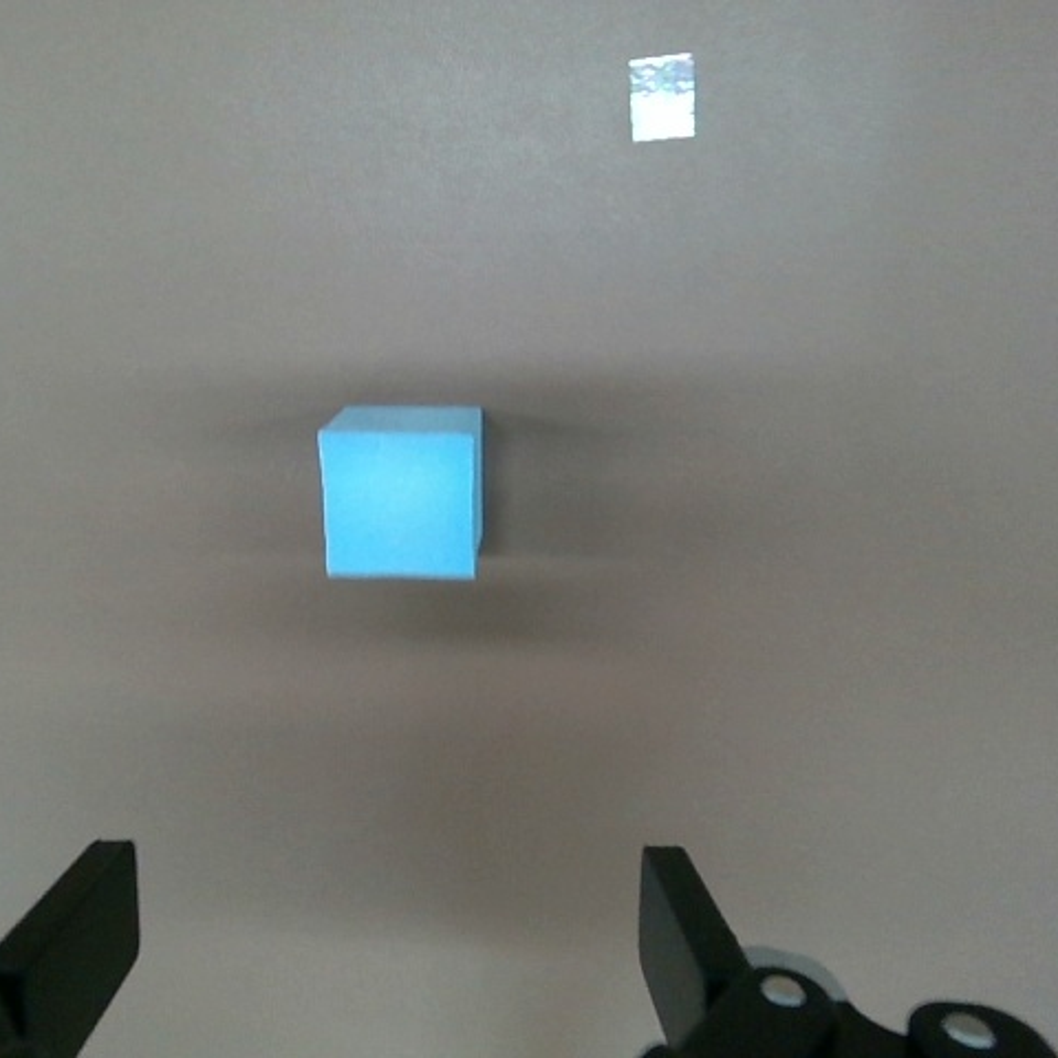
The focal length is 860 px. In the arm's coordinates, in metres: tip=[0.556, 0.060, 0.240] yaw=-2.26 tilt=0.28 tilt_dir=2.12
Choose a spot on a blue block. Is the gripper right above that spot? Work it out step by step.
Blue block: at (400, 490)
Where the gripper would land: (464, 521)
Error right in the picture ~ -0.026 m
Error up in the picture ~ 0.012 m
Picture right, in the arm's axes = (cos(yaw), sin(yaw)) = (cos(-2.26), sin(-2.26)) = (-0.636, -0.772)
Picture up, in the arm's axes = (-sin(yaw), cos(yaw)) = (0.772, -0.636)
Move = error right * picture right + error up * picture up = -0.026 * (-0.636, -0.772) + 0.012 * (0.772, -0.636) = (0.026, 0.012) m
New position = tip + move = (0.556, 0.060) + (0.026, 0.012) = (0.582, 0.072) m
Distance to move = sqrt(0.026**2 + 0.012**2) = 0.029 m
Lined up (within 0.02 m)? 0.029 >= 0.02, so no
